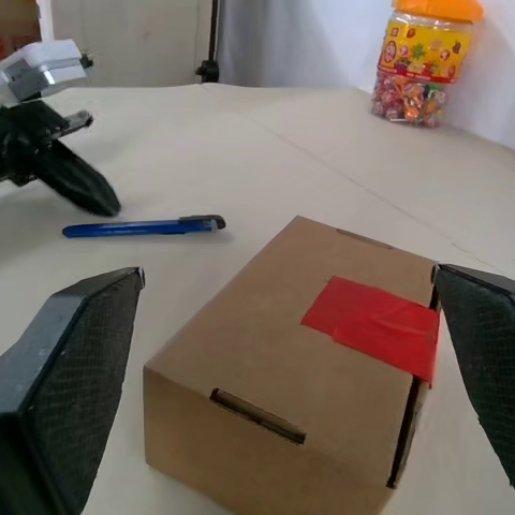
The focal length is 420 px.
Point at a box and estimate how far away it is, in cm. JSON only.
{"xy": [274, 410], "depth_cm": 14.6}
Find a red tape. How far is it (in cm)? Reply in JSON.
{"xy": [367, 319], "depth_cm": 20.2}
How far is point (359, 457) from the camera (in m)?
0.135
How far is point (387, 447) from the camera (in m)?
0.139
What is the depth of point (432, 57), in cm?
74.3
